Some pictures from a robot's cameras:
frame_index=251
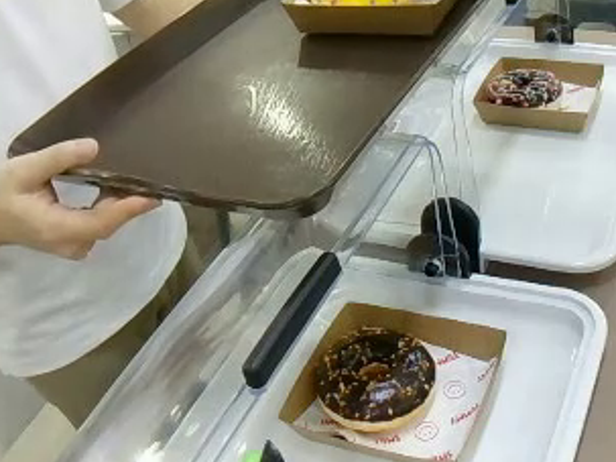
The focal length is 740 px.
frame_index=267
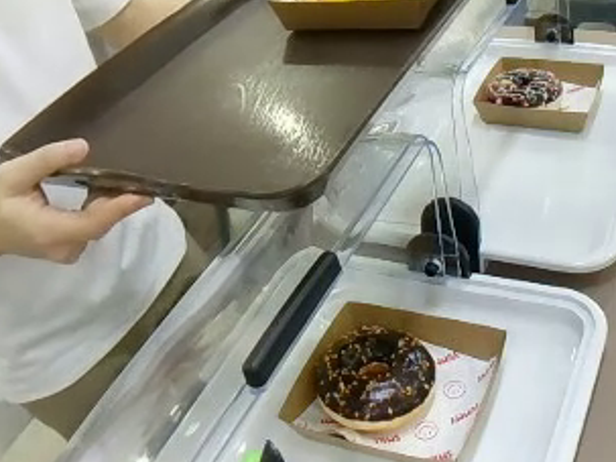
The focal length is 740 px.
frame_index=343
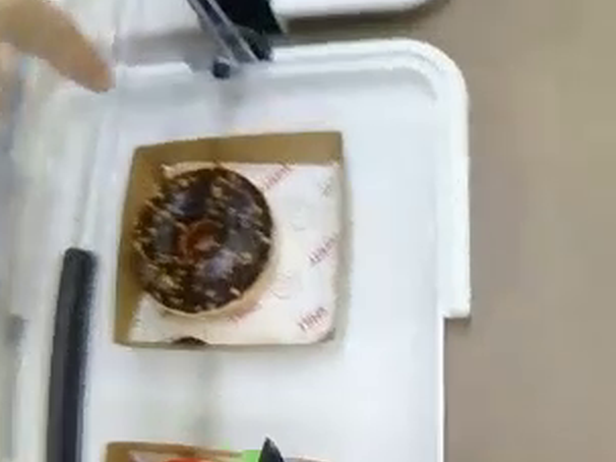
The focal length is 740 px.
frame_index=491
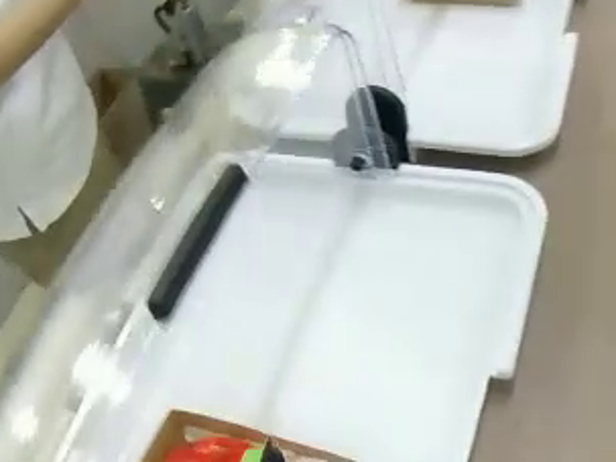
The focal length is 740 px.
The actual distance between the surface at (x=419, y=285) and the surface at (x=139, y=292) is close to 24.9 cm.
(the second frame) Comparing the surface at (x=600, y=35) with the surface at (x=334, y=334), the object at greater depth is the surface at (x=600, y=35).
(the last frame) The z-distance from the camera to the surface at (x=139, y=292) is 35.6 cm.
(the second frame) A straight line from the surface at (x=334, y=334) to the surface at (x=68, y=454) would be 26.6 cm long.
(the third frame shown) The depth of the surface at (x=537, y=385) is 40.4 cm.
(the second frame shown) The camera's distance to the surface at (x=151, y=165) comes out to 48.4 cm.
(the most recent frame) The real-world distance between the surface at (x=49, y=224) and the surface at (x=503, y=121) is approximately 52.8 cm.
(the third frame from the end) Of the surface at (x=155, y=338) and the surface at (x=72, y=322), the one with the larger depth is the surface at (x=72, y=322).
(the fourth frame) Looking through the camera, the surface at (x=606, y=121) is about 62.2 cm away.
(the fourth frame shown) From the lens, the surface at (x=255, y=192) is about 65.2 cm away.
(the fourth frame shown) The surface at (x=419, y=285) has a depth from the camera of 54.2 cm.
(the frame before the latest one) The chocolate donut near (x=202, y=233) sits 44.5 cm from the camera.
